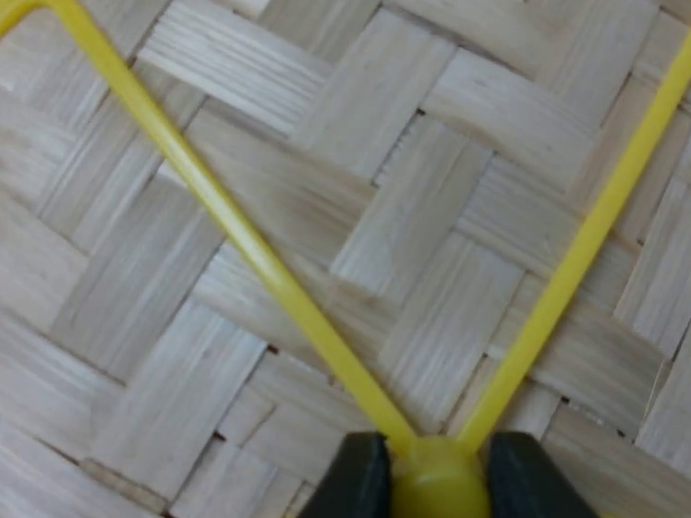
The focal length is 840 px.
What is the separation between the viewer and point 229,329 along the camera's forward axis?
12.4 centimetres

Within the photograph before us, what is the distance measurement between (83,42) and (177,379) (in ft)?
0.178

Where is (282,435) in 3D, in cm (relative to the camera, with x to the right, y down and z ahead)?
(-0.9, 2.5, 12.1)

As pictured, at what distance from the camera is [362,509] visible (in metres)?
0.091

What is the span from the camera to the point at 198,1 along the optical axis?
0.136 meters

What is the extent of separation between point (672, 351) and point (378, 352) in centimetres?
4.6

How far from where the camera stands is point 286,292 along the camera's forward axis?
123mm

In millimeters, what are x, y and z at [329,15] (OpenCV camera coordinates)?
(-2, -39, 135)

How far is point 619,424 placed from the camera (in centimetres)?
12.3

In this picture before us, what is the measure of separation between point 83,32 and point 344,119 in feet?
0.139

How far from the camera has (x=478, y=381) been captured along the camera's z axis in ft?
0.404

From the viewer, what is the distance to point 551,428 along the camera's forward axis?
0.123 m

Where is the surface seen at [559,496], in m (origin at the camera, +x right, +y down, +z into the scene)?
(0.024, 0.027, 0.092)

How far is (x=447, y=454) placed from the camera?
114 mm

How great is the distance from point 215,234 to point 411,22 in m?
0.047

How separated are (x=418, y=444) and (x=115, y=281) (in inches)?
1.97

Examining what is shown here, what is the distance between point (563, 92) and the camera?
13.4 cm

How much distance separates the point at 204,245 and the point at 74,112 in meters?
0.029
